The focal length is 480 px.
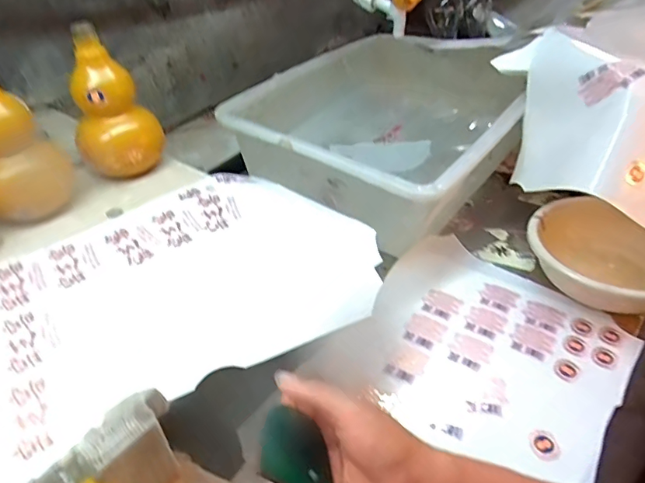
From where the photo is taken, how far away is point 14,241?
1.720 ft

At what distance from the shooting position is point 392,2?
2.449ft

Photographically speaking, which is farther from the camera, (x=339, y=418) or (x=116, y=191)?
(x=116, y=191)

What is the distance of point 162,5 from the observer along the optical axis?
86.3 centimetres

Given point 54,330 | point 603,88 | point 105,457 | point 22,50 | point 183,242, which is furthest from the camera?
point 22,50

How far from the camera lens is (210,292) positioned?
46.0 centimetres

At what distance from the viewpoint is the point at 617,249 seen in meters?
0.63

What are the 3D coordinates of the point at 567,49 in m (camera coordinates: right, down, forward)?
(0.323, -0.254, 0.635)

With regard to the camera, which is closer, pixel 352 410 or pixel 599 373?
pixel 352 410

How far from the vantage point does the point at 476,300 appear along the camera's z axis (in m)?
0.59

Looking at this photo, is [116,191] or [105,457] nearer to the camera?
[105,457]

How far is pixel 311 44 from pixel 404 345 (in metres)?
0.88

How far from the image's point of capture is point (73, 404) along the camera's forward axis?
1.212 feet

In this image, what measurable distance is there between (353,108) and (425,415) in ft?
1.73

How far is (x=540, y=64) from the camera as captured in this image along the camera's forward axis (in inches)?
25.56

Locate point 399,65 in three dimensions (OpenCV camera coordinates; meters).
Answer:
(0.147, -0.335, 0.918)

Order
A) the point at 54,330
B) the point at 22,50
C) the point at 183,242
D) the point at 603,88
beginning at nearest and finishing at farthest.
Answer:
the point at 54,330 < the point at 183,242 < the point at 603,88 < the point at 22,50

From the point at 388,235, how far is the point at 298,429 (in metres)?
0.35

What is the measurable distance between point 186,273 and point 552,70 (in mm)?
536

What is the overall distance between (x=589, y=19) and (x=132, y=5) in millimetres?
836

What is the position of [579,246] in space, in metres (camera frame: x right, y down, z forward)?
(0.348, 0.007, 0.653)

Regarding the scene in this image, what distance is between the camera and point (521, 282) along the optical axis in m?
0.62

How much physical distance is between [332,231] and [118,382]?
0.829 ft
